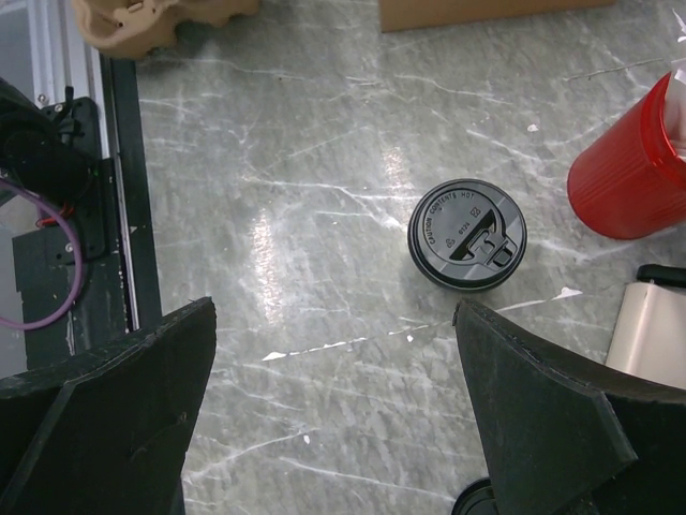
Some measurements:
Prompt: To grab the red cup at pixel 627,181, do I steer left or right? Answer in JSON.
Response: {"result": "right"}

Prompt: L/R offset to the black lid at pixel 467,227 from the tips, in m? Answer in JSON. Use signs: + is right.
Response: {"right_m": 0.093}

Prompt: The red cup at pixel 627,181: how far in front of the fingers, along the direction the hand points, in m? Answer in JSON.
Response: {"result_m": 0.180}

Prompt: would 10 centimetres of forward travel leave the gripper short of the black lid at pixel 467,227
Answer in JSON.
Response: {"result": true}

